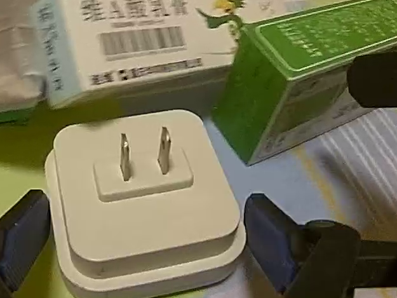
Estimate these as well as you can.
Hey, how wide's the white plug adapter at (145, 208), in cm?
5.6 centimetres
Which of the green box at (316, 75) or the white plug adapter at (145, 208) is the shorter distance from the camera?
The white plug adapter
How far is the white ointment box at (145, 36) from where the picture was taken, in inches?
6.5 inches
